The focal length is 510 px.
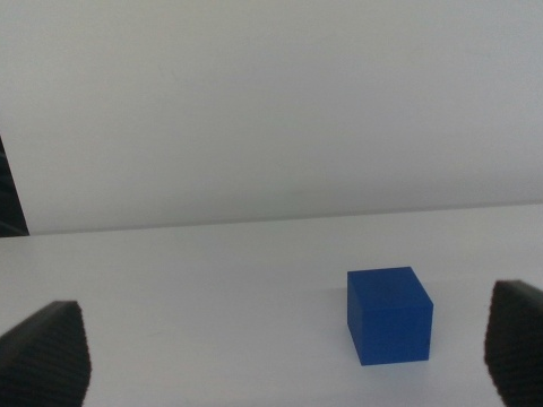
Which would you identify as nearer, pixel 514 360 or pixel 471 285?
pixel 514 360

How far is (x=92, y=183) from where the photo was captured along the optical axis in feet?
2.014

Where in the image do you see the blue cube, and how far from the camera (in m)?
[388, 314], 0.355 m

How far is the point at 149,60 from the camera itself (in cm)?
55.7

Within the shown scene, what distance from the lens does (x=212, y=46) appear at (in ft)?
1.818

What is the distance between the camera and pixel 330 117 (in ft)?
1.946

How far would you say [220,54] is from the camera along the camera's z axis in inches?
21.97

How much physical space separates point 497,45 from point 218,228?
1.215 feet

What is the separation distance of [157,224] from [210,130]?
0.462 feet

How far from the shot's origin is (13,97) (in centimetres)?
56.8

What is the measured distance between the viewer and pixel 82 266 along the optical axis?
1.734ft

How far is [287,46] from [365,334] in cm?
33.2

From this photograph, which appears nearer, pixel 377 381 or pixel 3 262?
pixel 377 381

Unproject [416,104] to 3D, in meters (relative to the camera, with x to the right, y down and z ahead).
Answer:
(0.167, -0.114, 0.592)

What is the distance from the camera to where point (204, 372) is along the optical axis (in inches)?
14.91

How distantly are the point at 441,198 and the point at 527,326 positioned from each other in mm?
568

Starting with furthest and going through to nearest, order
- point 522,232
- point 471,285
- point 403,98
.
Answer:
point 403,98 → point 522,232 → point 471,285

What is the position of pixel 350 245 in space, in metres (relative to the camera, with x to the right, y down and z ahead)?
(0.082, 0.044, 0.535)
